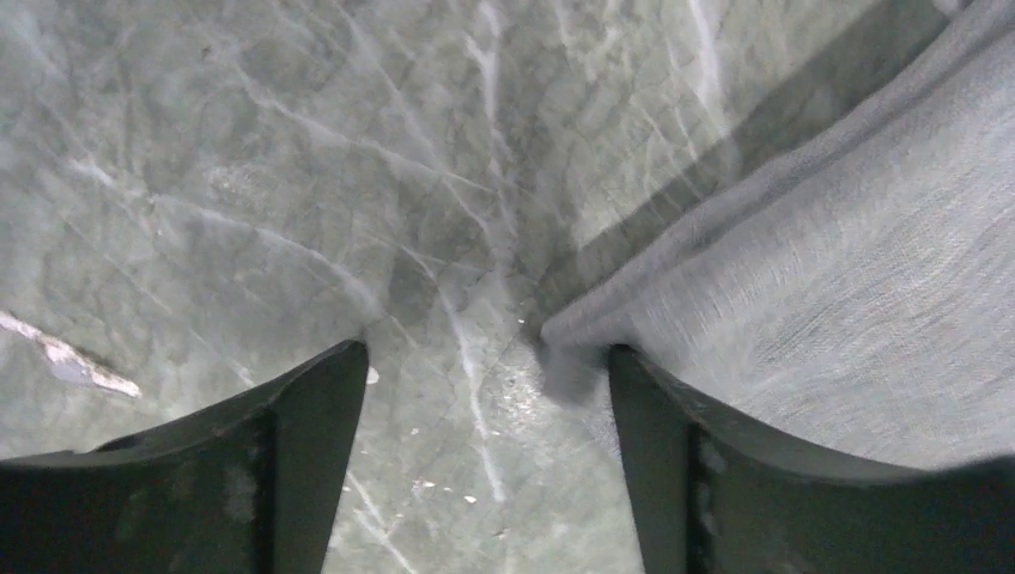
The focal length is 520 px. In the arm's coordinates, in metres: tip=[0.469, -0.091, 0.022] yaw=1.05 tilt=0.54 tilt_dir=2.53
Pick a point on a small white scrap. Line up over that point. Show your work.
Small white scrap: pixel (76, 370)
Where the gripper would land: (484, 339)
Offset right in the picture ≈ -0.120 m
Offset up in the picture ≈ -0.006 m
Picture right, in the arm's axes = (cos(yaw), sin(yaw)) = (cos(1.05), sin(1.05)) = (0.498, 0.867)
Picture up, in the arm's axes = (-sin(yaw), cos(yaw)) = (-0.867, 0.498)
Move = offset right * picture right + offset up * picture up = -0.120 * (0.498, 0.867) + (-0.006) * (-0.867, 0.498) = (-0.055, -0.107) m
Target = tip + move = (0.469, -0.091) + (-0.055, -0.107) = (0.414, -0.198) m
Distance to move = sqrt((-0.055)^2 + (-0.107)^2) = 0.120 m
Lined up to begin with (within 0.02 m)? 0.120 >= 0.02, so no
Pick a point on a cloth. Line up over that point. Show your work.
Cloth: pixel (815, 298)
Where the gripper would land: (484, 339)
Offset right in the picture ≈ 0.097 m
Offset up in the picture ≈ 0.015 m
Picture right, in the arm's axes = (cos(yaw), sin(yaw)) = (cos(1.05), sin(1.05)) = (0.498, 0.867)
Picture up, in the arm's axes = (-sin(yaw), cos(yaw)) = (-0.867, 0.498)
Move = offset right * picture right + offset up * picture up = 0.097 * (0.498, 0.867) + 0.015 * (-0.867, 0.498) = (0.035, 0.092) m
Target = tip + move = (0.469, -0.091) + (0.035, 0.092) = (0.504, 0.001) m
Distance to move = sqrt(0.035^2 + 0.092^2) = 0.098 m
Lined up to begin with (within 0.02 m)? 0.098 >= 0.02, so no
